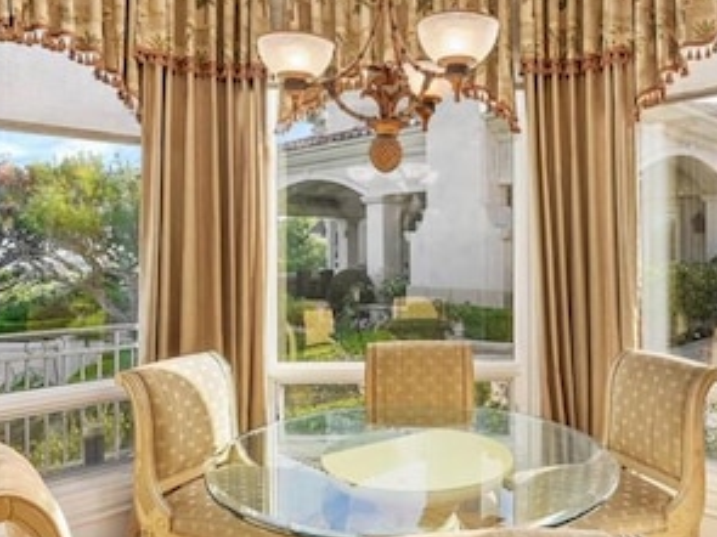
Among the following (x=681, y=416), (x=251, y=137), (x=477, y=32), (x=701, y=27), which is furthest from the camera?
(x=251, y=137)

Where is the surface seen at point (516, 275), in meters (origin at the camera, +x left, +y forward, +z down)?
(-0.81, 3.55, 0.03)

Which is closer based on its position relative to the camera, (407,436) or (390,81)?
(390,81)

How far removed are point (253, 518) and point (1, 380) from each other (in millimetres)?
1930

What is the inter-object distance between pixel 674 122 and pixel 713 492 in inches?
67.5

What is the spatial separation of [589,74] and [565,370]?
1.40 meters

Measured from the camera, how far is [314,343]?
375cm

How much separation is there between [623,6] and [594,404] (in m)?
1.84

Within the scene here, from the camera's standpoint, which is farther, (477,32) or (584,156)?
(584,156)

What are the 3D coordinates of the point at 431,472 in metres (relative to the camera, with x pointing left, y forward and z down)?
(-0.23, 2.14, 0.61)

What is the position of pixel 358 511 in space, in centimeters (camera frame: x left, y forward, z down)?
(-1, 187, 62)

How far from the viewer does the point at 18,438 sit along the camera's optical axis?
3321 mm

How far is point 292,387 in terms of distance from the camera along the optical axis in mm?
3708

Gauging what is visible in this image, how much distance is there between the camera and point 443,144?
3640 mm

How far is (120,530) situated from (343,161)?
2046mm

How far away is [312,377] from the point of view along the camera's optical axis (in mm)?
3632

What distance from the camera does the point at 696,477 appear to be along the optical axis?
2.30 meters

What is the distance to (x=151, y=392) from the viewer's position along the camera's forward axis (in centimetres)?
264

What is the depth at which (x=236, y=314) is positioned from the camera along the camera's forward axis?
11.3 ft

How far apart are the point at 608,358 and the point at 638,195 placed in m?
0.77

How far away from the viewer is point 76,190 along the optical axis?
11.2 feet

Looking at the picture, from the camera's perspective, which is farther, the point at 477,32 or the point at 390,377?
the point at 390,377

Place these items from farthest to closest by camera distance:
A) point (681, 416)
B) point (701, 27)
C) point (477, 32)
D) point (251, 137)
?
point (251, 137) → point (701, 27) → point (681, 416) → point (477, 32)
